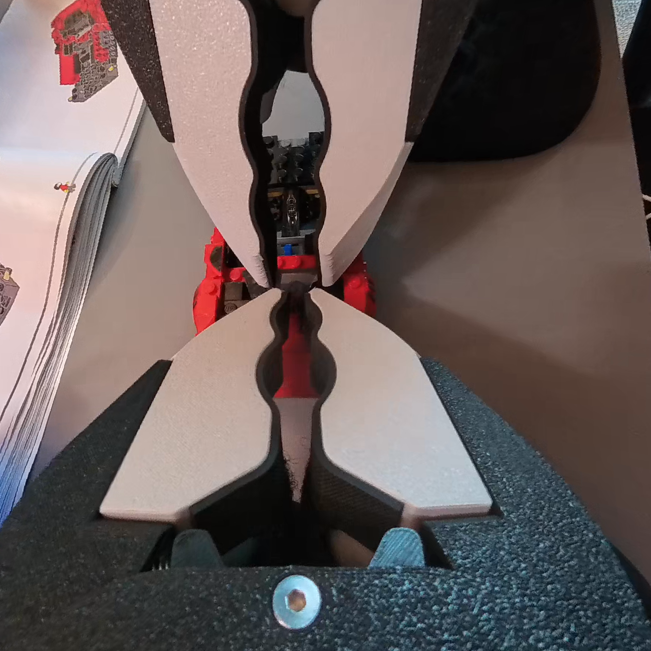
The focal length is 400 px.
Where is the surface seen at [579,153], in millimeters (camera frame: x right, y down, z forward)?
(116, -81, 196)

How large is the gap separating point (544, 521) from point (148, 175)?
225 millimetres

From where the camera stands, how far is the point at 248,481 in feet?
0.222

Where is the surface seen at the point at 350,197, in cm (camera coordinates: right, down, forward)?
(0.6, -3.8, 12.1)

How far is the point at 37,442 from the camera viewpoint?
170mm

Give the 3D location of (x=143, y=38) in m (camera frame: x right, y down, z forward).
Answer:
(-0.048, -0.075, 0.101)

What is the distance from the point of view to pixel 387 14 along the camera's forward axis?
0.097 meters

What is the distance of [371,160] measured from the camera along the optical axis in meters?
0.115

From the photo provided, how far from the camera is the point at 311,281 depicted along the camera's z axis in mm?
156

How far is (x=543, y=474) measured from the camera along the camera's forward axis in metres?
0.072

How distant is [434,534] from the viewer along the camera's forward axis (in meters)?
0.062

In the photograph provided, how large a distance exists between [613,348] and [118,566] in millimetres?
182

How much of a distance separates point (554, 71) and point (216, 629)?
0.239 m

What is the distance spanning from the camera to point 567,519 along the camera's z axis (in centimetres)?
6.5

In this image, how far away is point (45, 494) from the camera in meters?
0.064
